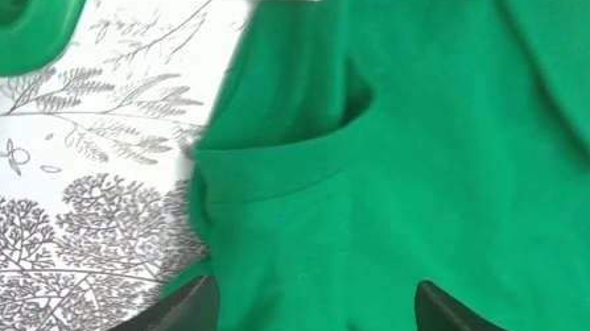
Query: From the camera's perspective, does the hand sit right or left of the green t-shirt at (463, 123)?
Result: Left.
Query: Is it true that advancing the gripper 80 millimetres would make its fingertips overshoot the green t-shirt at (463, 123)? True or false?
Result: False.
